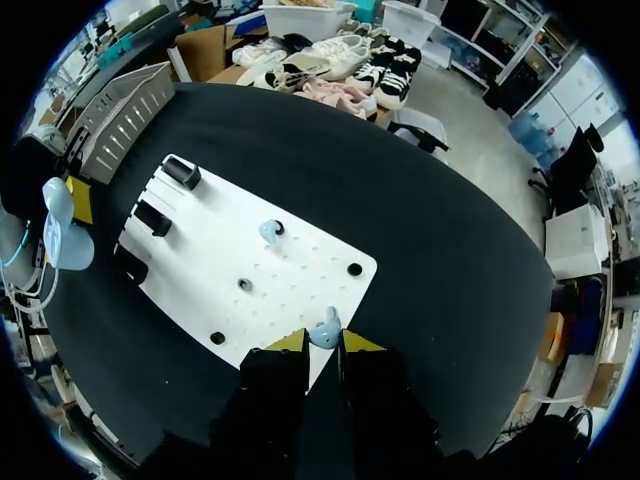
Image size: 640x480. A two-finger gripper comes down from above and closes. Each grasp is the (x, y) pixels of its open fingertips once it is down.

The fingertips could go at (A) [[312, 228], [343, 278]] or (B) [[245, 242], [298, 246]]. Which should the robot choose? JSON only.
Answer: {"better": "B", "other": "misses"}

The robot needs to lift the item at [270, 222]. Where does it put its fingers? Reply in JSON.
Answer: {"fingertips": [[254, 238], [290, 237]]}

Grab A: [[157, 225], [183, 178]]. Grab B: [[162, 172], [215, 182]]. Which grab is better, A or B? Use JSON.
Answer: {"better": "B", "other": "finger_hits_object"}

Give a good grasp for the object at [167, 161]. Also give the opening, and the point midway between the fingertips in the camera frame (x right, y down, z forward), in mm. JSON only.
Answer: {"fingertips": [[174, 192], [196, 162]], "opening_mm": 43, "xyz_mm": [-159, -84, 193]}

